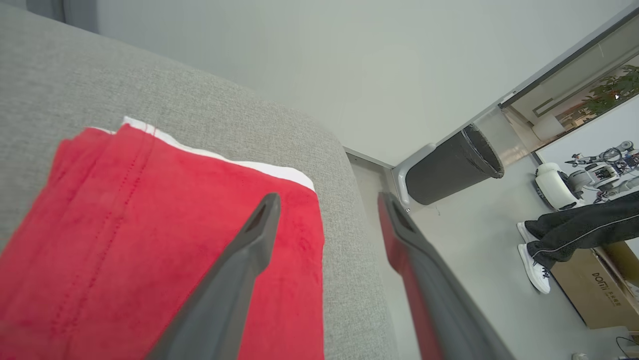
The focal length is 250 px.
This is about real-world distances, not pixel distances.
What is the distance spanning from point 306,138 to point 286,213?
15.3 centimetres

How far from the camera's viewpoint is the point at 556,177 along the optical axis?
7.239ft

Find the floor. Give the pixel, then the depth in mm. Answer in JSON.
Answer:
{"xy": [474, 279], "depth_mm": 1053}

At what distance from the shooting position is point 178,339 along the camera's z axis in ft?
0.170

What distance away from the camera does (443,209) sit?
1210 millimetres

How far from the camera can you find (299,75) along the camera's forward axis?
0.624 m

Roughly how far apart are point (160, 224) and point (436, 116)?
0.819 metres

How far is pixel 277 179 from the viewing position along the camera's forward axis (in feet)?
0.627

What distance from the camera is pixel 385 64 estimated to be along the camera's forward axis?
2.037 ft

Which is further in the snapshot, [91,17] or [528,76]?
[528,76]

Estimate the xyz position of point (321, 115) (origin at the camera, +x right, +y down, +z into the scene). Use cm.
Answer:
(0.8, -18.9, 73.7)

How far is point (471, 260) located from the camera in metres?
1.116

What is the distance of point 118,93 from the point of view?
0.609 ft

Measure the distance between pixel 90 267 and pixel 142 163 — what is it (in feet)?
0.194

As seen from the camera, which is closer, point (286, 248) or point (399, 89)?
point (286, 248)

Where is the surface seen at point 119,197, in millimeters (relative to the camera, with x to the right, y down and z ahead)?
(-91, 8, 109)

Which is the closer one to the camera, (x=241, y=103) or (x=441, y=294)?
(x=441, y=294)

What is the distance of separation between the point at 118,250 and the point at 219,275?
6.1cm
